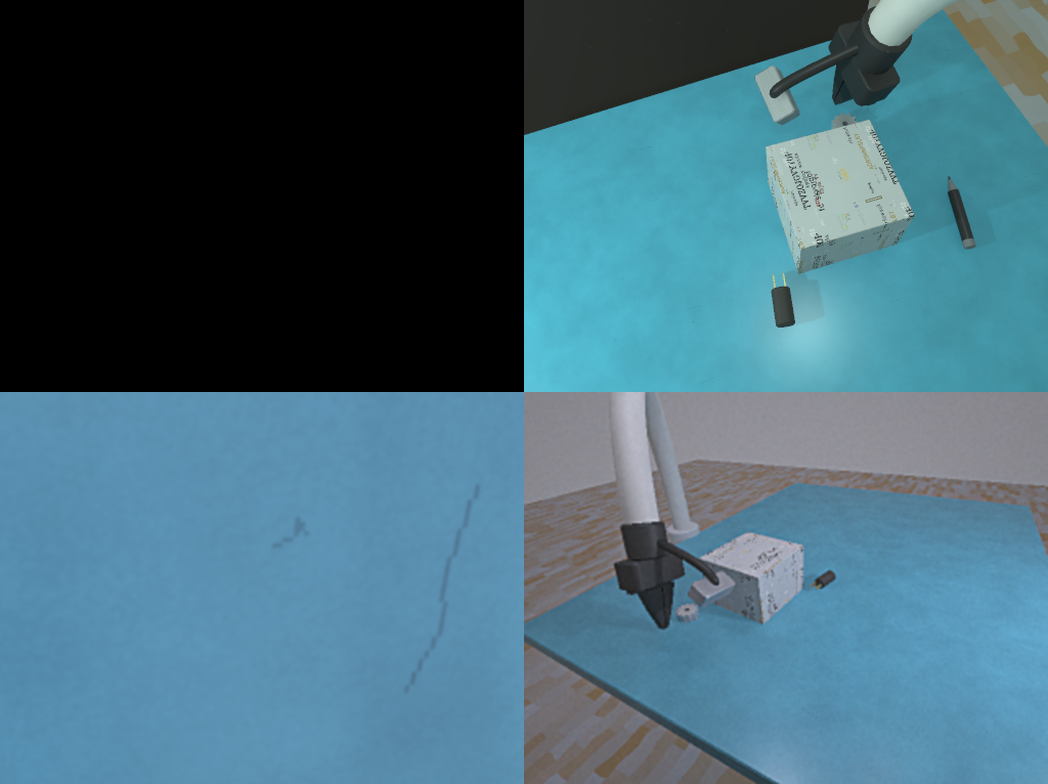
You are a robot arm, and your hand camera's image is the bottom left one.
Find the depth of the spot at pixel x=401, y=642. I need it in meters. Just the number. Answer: 0.12
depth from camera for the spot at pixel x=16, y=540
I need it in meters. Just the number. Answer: 0.10
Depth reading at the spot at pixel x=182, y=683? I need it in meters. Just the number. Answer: 0.11
